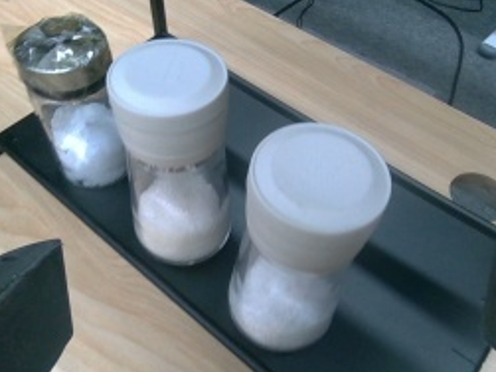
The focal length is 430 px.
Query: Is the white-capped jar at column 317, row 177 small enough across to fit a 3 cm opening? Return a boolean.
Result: False
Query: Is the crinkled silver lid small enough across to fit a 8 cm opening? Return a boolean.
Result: True
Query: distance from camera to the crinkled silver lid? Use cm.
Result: 26.6 cm
